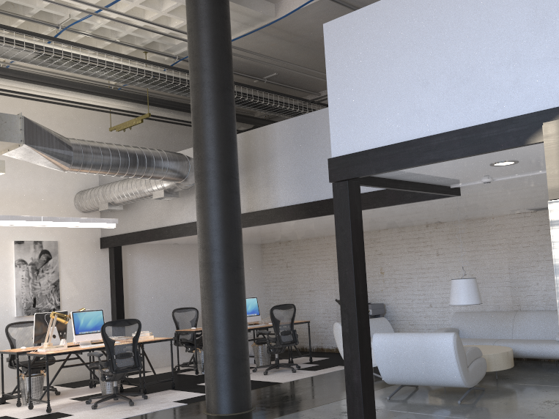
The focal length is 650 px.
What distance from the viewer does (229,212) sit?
294 inches

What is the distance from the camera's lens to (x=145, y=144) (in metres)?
12.2

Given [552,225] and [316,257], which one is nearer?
[552,225]

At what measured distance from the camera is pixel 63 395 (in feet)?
30.4

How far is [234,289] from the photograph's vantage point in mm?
7371

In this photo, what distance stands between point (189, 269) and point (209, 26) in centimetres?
603

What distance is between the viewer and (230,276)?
24.2 ft

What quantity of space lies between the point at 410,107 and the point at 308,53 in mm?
6442

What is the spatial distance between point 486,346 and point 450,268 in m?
2.27

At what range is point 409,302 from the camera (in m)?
11.5

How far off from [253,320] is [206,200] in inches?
157

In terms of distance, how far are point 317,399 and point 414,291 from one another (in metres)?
4.22

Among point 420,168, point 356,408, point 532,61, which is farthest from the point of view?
point 420,168

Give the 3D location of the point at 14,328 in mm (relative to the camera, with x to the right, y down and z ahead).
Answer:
(-3907, 1755, 9535)

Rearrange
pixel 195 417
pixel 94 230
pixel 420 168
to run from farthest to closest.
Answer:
1. pixel 94 230
2. pixel 195 417
3. pixel 420 168

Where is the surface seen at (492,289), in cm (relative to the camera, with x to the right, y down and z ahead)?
(343, 129, 1039)

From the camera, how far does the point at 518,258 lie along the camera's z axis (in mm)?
10124

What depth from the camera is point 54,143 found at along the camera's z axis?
7.04 meters

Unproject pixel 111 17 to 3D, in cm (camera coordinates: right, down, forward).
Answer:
(-209, -238, 821)

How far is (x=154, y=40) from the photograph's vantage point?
10.0 m

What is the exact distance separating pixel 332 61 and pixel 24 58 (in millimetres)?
5273

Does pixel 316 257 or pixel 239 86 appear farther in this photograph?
pixel 316 257
